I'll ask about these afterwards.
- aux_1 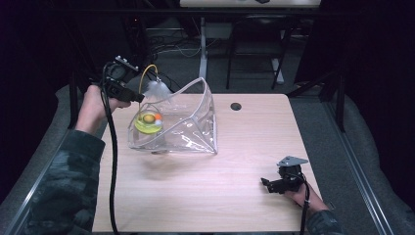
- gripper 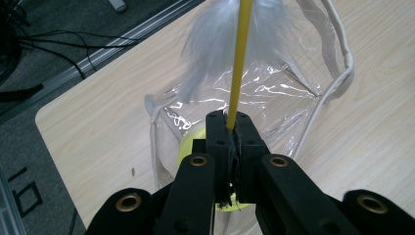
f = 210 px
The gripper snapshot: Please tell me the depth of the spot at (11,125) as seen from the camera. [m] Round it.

1.14 m.

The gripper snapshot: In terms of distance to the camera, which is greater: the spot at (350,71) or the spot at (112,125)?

The spot at (112,125).

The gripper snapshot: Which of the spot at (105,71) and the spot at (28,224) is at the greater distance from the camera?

The spot at (28,224).

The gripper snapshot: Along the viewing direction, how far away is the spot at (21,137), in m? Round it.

1.11 m.

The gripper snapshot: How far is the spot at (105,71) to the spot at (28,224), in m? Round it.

1.01 m.

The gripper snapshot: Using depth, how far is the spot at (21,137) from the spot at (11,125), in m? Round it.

0.11 m.

